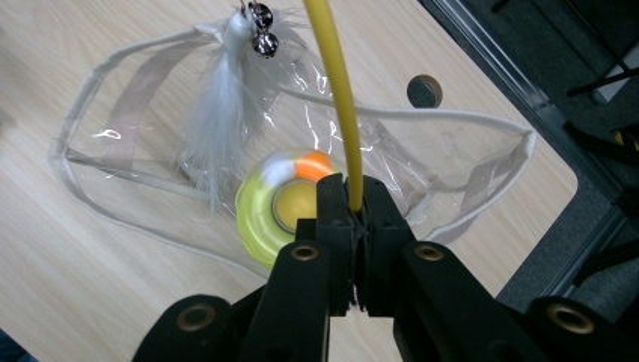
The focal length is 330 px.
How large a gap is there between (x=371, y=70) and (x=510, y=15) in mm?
1116

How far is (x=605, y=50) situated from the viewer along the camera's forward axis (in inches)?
49.54

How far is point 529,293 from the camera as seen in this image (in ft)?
3.754

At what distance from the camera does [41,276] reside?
0.337 m

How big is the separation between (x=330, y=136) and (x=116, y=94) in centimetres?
24.3

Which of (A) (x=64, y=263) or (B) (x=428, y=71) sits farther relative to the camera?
(B) (x=428, y=71)

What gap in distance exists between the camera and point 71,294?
0.340 meters

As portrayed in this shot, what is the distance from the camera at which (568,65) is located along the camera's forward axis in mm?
1231

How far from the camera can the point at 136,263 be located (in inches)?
13.86

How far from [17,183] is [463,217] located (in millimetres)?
427

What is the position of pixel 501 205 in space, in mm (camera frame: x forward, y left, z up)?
(431, -241, -33)

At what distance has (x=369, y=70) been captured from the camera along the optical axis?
41.3 cm

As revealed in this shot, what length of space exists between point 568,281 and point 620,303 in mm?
228

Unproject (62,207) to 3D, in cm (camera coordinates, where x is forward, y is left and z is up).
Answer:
(34.4, 27.1, -2.8)

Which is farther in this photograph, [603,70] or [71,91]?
[603,70]

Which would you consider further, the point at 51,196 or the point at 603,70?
the point at 603,70

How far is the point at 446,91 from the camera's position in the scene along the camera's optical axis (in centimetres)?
43.1

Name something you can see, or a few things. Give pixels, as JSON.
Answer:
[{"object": "thin yellow rod", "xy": [336, 83]}, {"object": "white feather", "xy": [219, 113]}]
